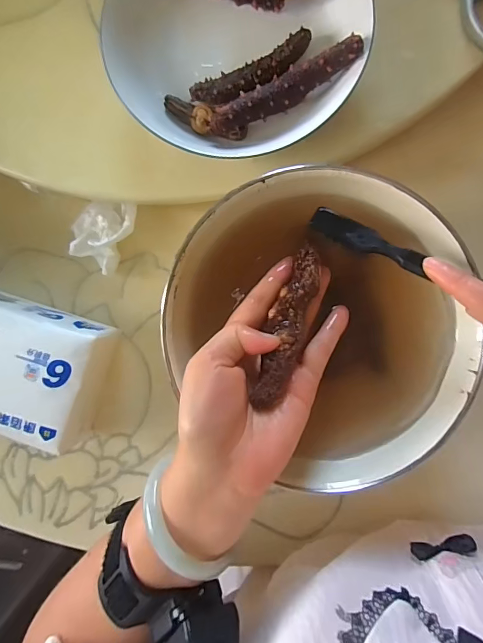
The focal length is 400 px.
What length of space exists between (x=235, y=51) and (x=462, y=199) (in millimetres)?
218

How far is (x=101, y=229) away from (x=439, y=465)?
346 mm

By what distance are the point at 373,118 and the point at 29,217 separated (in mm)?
338

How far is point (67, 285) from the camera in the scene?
1.154 feet

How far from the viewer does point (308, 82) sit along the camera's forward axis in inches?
9.96

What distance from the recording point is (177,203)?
1.082 feet

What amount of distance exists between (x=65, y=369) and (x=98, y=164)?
166 millimetres

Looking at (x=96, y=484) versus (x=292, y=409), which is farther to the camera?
(x=96, y=484)

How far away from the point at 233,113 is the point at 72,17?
174mm

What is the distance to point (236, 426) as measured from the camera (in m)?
0.234

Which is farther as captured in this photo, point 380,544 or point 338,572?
point 380,544

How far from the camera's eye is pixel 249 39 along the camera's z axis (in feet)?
0.910

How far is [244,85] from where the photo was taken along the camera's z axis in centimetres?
25.9

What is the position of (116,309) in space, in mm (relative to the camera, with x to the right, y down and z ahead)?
(-110, -13, 352)

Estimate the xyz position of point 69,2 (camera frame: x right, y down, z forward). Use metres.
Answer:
(-0.141, -0.261, 0.290)

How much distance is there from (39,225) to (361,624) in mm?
402

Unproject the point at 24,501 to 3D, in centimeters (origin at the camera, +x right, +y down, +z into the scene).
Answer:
(-18.2, 14.6, 35.9)

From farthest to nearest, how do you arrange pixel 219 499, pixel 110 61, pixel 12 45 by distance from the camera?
1. pixel 12 45
2. pixel 110 61
3. pixel 219 499

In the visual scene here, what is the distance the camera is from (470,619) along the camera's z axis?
236mm

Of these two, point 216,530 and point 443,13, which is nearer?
point 216,530

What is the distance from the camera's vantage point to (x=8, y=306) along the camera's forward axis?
31.2 centimetres

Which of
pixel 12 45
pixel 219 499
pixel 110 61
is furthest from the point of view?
pixel 12 45

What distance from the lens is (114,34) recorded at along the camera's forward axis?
0.256 m
